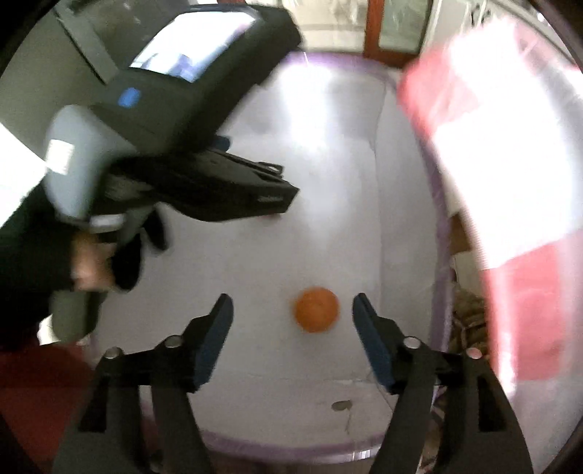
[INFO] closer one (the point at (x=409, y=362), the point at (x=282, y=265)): The point at (x=409, y=362)
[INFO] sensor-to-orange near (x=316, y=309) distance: 8.5 in
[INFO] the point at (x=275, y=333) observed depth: 8.6 in
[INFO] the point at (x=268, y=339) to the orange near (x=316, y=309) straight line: 2.3 in
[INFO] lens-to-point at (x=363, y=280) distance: 8.9 in
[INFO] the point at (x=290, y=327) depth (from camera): 8.6 in
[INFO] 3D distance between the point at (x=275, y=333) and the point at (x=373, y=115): 11.3 in
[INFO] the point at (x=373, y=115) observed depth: 9.7 in
